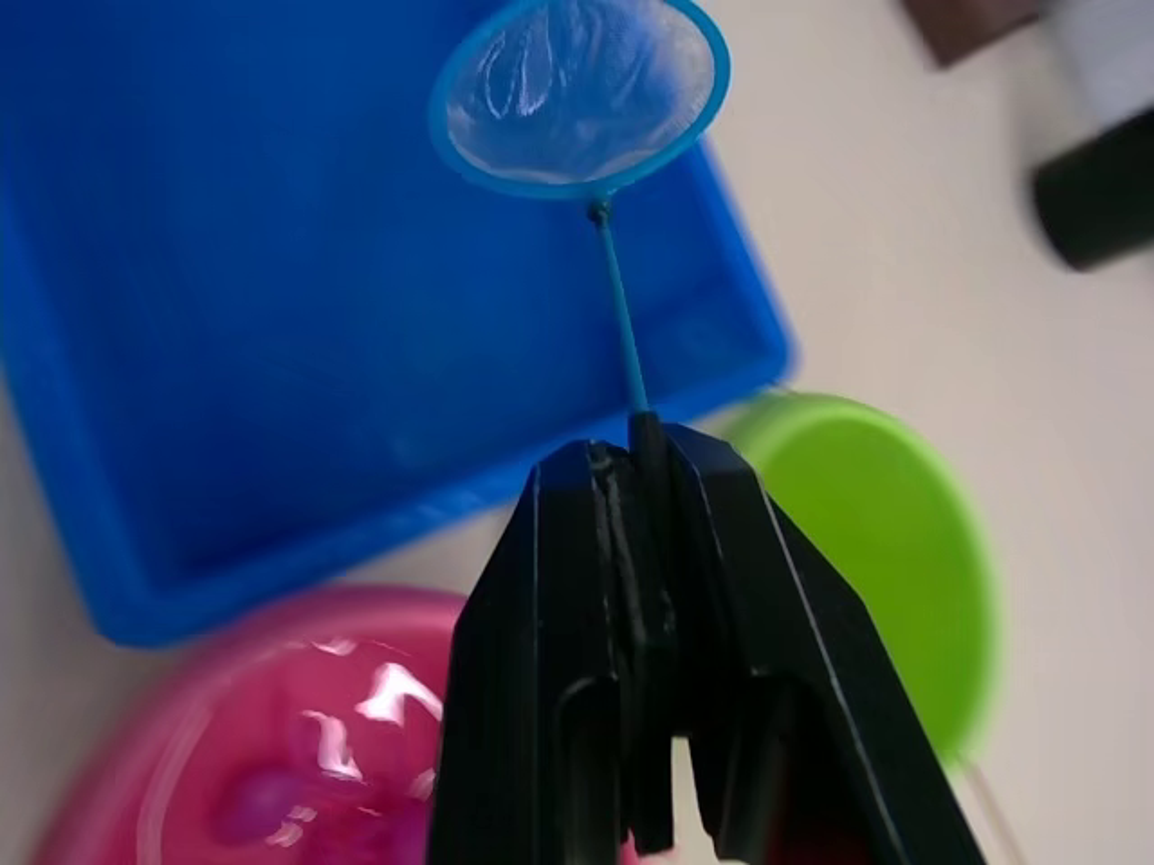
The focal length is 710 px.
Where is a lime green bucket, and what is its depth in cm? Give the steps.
Pixel: (891, 491)
Edge pixels: (799, 395), (991, 684)
Size in the image = sqrt((991 - 799)^2 + (684 - 395)^2) = 347 px
Real size ≈ 9.5 cm
Distance from the camera = focal length * real size / size in the image = 710 * 9.5 / 347 = 19.4 cm
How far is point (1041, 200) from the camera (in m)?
0.435
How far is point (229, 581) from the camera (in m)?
0.148
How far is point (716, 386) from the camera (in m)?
0.218
